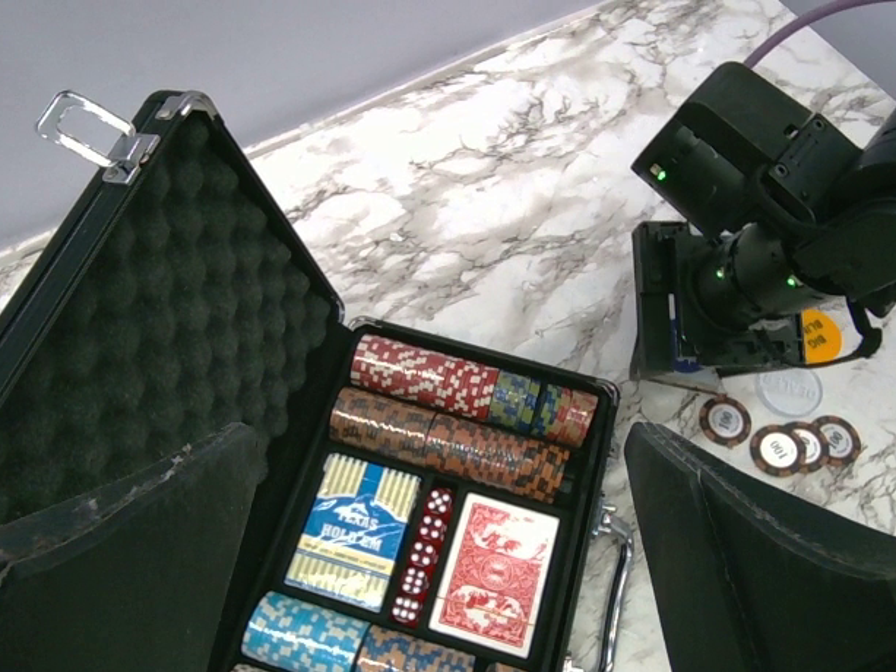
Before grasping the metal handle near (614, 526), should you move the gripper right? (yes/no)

yes

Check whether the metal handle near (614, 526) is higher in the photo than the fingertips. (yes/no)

no

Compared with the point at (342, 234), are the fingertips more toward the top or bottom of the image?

bottom

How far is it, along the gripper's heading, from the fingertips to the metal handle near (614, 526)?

approx. 11.2 cm

